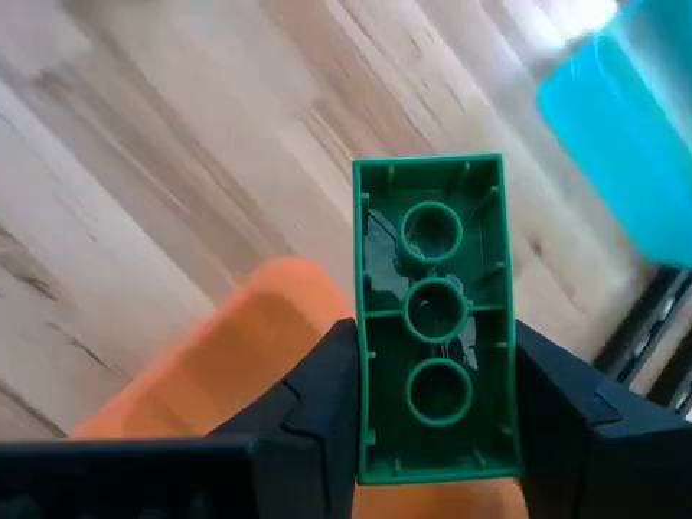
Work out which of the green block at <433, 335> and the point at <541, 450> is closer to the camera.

point at <541, 450>

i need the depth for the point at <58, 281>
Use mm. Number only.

233

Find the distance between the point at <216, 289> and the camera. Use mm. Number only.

254

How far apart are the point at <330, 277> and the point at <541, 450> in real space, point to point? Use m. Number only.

0.206

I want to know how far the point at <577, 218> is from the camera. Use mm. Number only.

334

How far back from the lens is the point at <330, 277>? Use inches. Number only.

10.8

